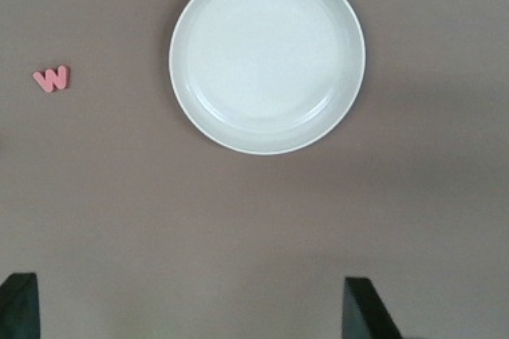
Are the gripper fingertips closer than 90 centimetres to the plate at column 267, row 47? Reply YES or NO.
YES
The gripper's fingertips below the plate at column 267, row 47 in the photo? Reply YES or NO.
YES
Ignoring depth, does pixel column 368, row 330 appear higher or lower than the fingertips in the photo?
lower
